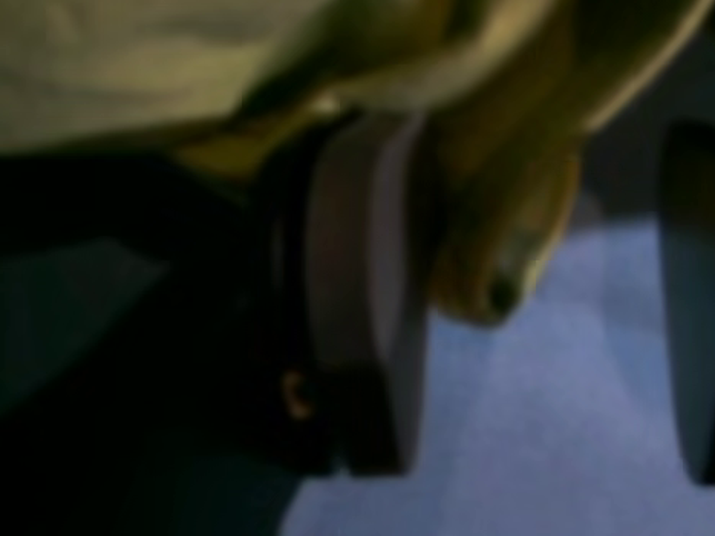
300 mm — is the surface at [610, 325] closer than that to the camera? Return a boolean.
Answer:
true
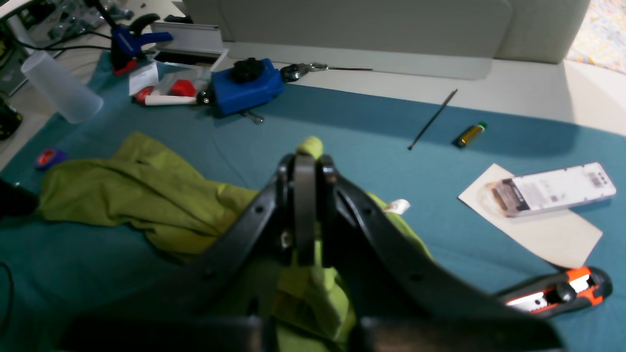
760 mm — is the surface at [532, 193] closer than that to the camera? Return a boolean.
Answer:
true
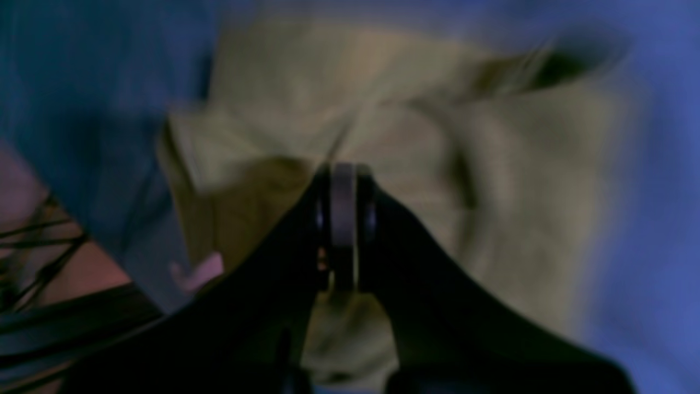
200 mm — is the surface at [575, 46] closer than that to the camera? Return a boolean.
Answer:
true
